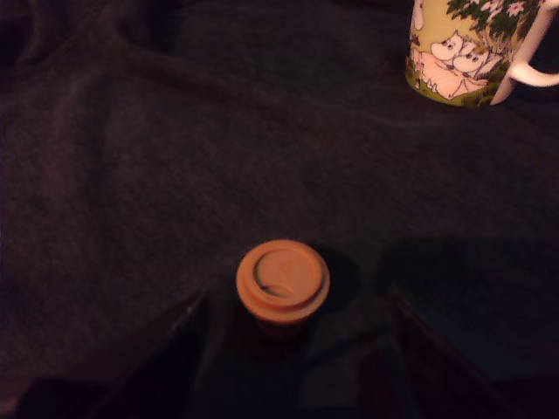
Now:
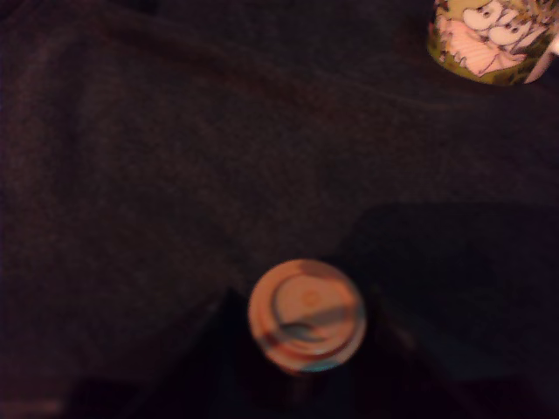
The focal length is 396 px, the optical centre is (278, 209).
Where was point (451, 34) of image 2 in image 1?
[422, 64]
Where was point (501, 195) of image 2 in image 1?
[462, 197]
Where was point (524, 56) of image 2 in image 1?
[486, 81]
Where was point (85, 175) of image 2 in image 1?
[109, 185]
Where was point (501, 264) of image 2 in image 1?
[458, 253]
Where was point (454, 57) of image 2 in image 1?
[427, 83]
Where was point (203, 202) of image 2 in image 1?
[207, 205]
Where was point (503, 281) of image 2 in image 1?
[458, 266]
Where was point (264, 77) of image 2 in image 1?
[261, 103]
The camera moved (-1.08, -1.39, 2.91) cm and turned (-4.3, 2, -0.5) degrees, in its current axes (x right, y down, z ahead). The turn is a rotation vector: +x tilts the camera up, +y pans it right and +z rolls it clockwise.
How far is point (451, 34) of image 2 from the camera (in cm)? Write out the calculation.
Match in image 1: (422, 64)
Lens distortion: small
Without the rotation = (422, 64) rotated by (4.3, -2, 0.5) degrees = (412, 33)
Parallax in x = 412 − 451 = -39 px
Pixels from centre = 412 − 278 = 134 px
Depth = (focal length × move right − pixels from centre × move ahead) / parallax = (396 × (-1.08) − 134 × 2.91) / (-39) = (-427.68 − 389.94) / (-39) = -817.62 / (-39) = 21.0 cm
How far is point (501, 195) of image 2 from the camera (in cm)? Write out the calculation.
Match in image 1: (462, 197)
Lens distortion: small
Without the rotation = (462, 197) rotated by (4.3, -2, 0.5) degrees = (447, 169)
Parallax in x = 447 − 501 = -54 px
Pixels from centre = 447 − 278 = 169 px
Depth = (focal length × move right − pixels from centre × move ahead) / parallax = (396 × (-1.08) − 169 × 2.91) / (-54) = (-427.68 − 491.79) / (-54) = -919.47 / (-54) = 17.0 cm
